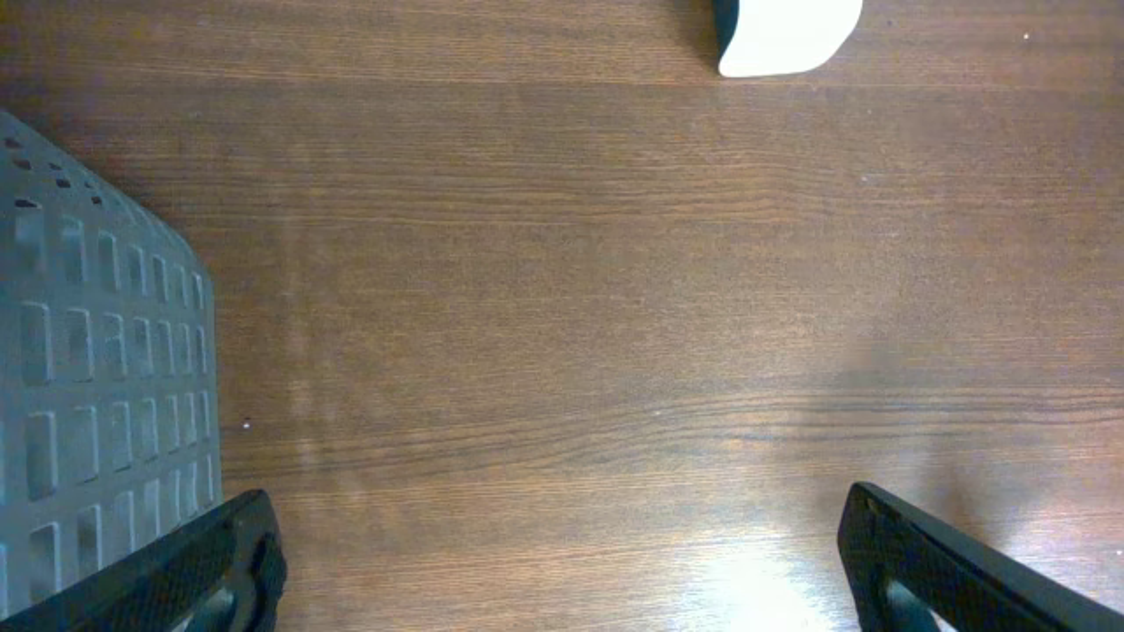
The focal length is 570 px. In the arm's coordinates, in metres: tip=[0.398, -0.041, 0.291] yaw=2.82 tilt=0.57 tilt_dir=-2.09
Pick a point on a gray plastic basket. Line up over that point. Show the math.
Gray plastic basket: at (108, 308)
Going straight down, the gripper lands at: (506, 411)
Gap right in the image ≈ -0.175 m
Gap up in the image ≈ 0.050 m
Image right, in the arm's axes = (cos(yaw), sin(yaw)) = (cos(2.82), sin(2.82)) = (-0.949, 0.316)
Image up, in the arm's axes = (-sin(yaw), cos(yaw)) = (-0.316, -0.949)
Move = gap right · image right + gap up · image up = -0.175 · (-0.949, 0.316) + 0.050 · (-0.316, -0.949) = (0.150, -0.103) m
Goal = tip + move = (0.398, -0.041) + (0.150, -0.103) = (0.548, -0.144) m
Length of the move = √(0.150² + (-0.103)²) = 0.182 m
Lined up before moving (within 0.02 m)? 0.182 ≥ 0.02, so no
